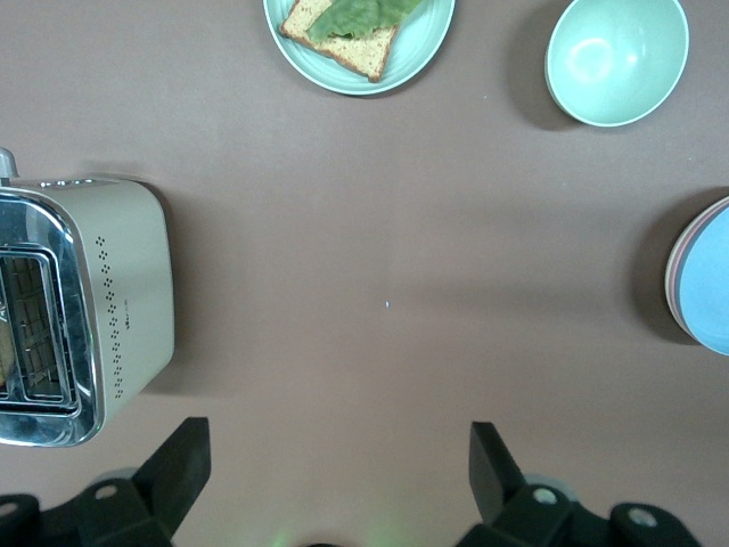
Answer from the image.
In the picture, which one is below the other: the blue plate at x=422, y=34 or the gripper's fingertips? the gripper's fingertips
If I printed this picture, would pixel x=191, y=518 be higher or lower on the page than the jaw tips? lower
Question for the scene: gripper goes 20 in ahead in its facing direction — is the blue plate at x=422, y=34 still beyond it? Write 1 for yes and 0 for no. 0
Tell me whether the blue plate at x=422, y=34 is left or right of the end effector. right
